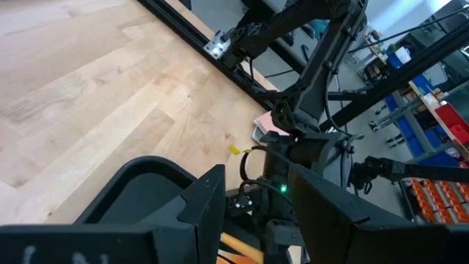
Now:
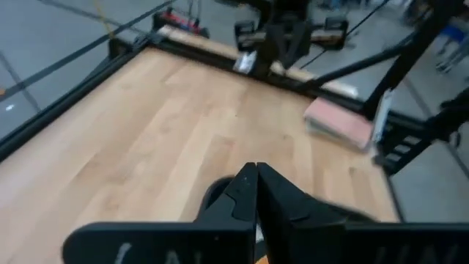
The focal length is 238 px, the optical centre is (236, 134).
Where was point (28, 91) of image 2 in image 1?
out of view
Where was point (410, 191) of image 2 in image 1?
hidden
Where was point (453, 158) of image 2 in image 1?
hidden
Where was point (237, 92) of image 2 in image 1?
[198, 74]
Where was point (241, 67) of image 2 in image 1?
[213, 51]
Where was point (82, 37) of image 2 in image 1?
out of view
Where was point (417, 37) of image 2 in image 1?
[371, 91]
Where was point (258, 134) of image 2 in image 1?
[203, 123]
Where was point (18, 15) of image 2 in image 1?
out of view
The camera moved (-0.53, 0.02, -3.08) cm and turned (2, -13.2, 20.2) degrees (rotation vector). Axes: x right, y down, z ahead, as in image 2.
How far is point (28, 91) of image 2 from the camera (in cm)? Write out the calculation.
In image 1: out of view, so can't triangulate
Depth ≈ 162.8 cm
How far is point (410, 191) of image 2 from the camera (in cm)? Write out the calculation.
In image 1: hidden, so can't triangulate
Depth ≈ 171.2 cm
